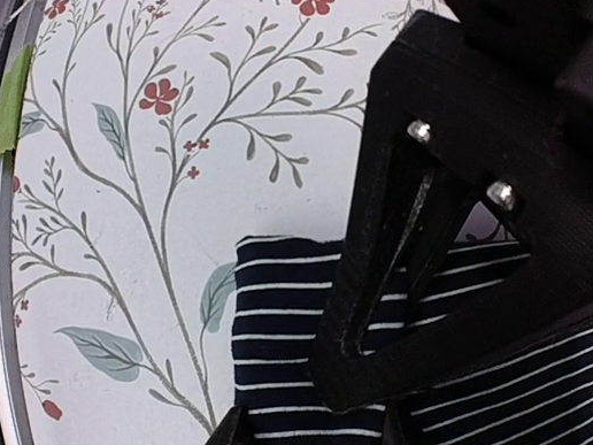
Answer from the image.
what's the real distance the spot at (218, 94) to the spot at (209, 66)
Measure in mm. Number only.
15
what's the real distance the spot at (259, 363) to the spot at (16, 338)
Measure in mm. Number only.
94
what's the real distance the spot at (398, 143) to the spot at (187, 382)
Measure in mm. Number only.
93
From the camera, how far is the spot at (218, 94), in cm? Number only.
13.8
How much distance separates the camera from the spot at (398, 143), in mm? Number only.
75
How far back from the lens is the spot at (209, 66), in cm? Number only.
14.1
